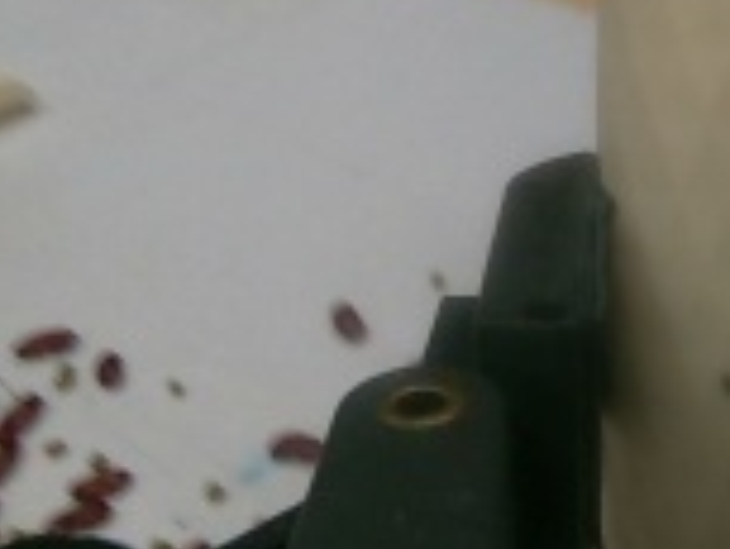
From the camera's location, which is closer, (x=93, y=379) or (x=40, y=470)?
(x=40, y=470)

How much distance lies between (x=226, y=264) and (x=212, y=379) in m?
0.053

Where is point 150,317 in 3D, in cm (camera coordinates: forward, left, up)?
(35.6, 6.5, -1.3)

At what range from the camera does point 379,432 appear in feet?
0.237

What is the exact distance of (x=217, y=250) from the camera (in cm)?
37.7

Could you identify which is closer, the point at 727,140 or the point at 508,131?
the point at 727,140

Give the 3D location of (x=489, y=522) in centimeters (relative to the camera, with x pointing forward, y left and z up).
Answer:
(6.2, -0.7, -1.5)

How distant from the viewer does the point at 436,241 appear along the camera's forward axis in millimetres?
363

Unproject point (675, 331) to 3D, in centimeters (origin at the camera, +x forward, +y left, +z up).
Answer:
(8.9, -2.7, -0.5)

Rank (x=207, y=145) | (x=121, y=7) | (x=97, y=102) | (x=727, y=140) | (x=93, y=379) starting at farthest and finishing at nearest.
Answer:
(x=121, y=7) > (x=97, y=102) > (x=207, y=145) > (x=93, y=379) > (x=727, y=140)

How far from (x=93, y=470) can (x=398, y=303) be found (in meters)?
0.098

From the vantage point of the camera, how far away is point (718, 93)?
83mm

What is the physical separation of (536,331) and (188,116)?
387 mm

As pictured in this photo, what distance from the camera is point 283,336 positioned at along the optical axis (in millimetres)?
340

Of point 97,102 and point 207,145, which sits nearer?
point 207,145

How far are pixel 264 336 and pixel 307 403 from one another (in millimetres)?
34

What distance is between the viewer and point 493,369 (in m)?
0.077

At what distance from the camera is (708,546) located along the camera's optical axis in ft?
0.306

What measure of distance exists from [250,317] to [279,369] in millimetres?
28

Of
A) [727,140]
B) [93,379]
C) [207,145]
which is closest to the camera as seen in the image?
[727,140]

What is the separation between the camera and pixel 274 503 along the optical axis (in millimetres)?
290

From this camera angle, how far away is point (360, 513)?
0.213ft

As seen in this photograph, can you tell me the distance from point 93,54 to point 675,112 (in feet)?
1.460
